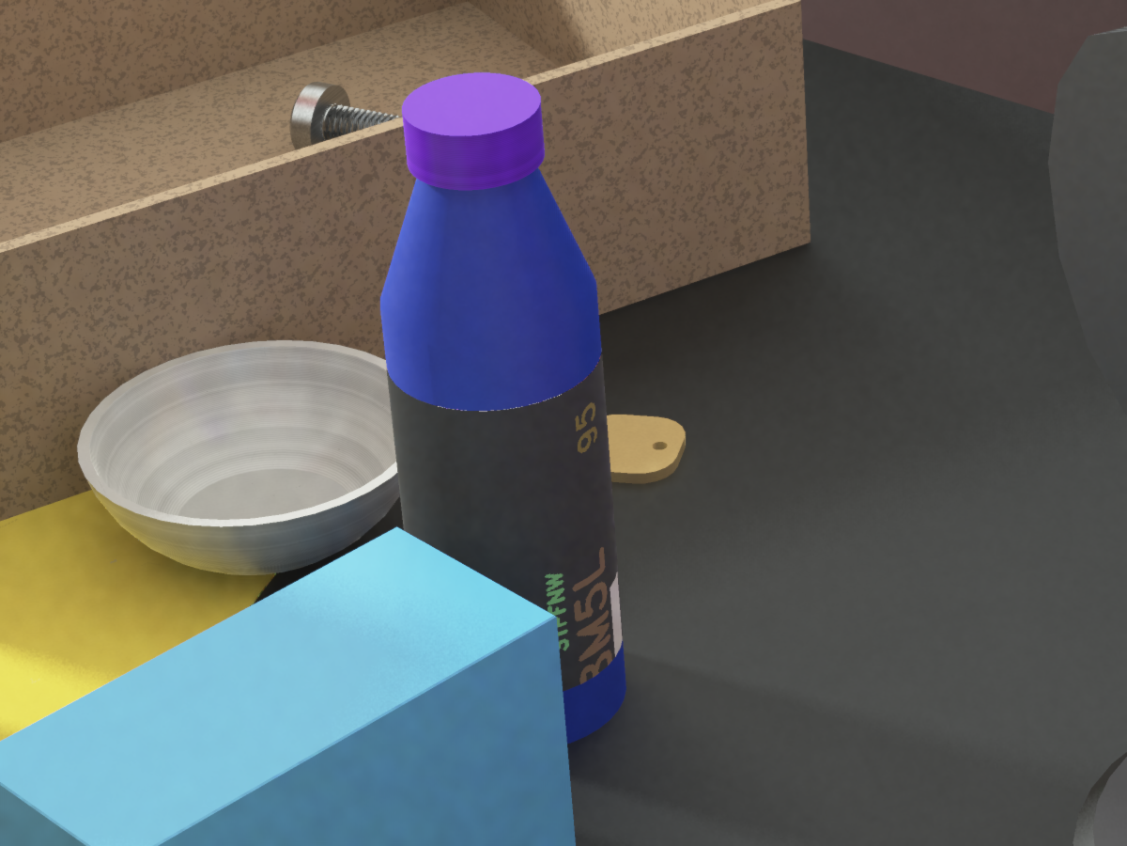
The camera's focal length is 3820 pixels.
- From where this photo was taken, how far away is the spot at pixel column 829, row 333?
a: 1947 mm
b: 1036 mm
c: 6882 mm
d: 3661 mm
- b
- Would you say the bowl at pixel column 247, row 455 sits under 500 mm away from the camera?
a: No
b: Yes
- a
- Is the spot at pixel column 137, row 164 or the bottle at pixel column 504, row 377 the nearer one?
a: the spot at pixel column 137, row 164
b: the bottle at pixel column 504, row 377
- b
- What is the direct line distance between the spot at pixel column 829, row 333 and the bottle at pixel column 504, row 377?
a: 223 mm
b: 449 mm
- a
